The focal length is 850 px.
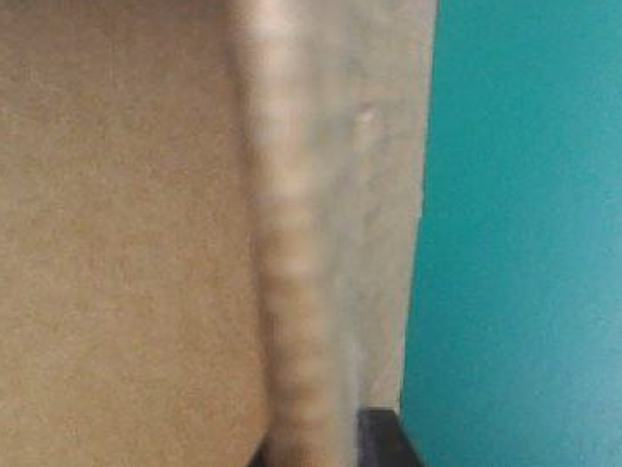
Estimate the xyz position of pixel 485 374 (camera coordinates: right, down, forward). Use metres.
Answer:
(0.072, 0.059, 0.351)

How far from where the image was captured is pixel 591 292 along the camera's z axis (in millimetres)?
352

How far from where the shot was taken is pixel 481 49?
1.417 feet

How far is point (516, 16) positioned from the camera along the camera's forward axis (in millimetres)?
434

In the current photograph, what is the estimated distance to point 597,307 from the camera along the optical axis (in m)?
0.348

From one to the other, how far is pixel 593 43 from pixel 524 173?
7.6 centimetres

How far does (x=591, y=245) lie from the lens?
1.187 ft

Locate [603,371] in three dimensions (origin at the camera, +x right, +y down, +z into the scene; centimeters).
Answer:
(11.6, 5.5, 33.6)

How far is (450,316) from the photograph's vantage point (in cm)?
36.8

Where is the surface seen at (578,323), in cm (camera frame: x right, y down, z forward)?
(11.0, 3.7, 34.8)

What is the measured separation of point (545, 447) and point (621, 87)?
0.171 meters

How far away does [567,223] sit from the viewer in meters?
0.370

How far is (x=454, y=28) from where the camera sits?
445 millimetres

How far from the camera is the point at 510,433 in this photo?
0.337 metres
